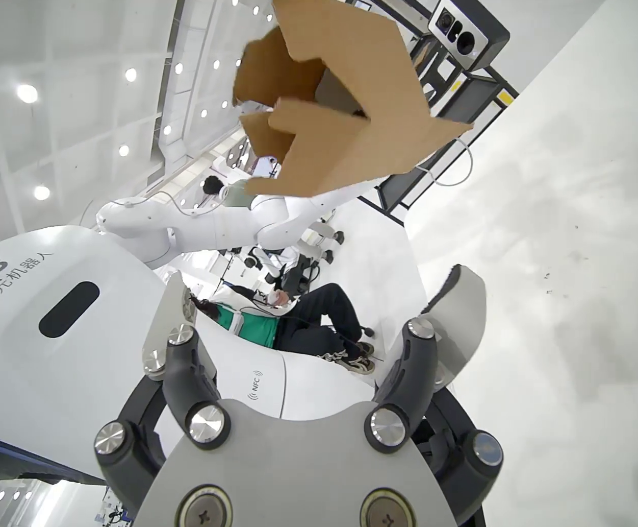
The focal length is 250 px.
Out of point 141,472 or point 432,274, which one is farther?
point 432,274

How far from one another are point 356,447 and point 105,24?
4.324 metres

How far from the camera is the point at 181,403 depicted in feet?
0.209

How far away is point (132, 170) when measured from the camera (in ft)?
12.822

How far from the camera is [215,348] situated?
327mm

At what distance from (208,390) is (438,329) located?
0.072 metres

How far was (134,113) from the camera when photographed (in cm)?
337.9

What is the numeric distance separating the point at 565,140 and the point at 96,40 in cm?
422.1

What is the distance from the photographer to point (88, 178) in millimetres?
3245

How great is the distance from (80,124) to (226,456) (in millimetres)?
4370

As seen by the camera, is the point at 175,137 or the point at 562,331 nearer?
the point at 562,331

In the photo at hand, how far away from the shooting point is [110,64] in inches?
105.66

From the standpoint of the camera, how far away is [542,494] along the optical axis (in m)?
0.201

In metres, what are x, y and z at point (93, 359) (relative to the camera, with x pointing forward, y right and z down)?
(0.228, -0.224, 0.095)

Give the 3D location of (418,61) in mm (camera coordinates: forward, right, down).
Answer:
(1035, 434, -882)

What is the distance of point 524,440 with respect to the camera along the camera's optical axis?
0.236 meters

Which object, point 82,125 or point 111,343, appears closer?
point 111,343

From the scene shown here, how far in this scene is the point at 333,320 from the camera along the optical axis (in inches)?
53.11

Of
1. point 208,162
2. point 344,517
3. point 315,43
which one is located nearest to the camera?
point 344,517

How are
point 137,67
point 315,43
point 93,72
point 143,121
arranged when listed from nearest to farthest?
point 315,43, point 93,72, point 137,67, point 143,121

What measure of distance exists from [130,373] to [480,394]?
0.399 m

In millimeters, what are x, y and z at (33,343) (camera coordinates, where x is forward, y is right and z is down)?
(199, -259, 73)

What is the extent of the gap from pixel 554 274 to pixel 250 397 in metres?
0.394
